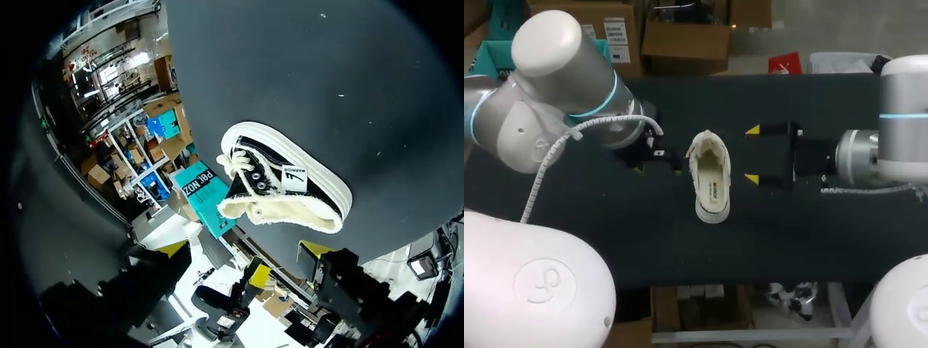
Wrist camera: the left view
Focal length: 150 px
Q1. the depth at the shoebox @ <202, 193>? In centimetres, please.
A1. I'd estimate 55.8 centimetres.

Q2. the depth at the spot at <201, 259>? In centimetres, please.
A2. I'd estimate 301.3 centimetres.

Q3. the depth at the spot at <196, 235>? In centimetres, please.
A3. I'd estimate 330.6 centimetres.

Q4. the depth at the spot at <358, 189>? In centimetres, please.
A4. I'd estimate 16.5 centimetres.

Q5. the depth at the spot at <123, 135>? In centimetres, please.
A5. I'd estimate 188.6 centimetres.

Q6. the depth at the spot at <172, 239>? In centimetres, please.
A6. I'd estimate 329.9 centimetres.

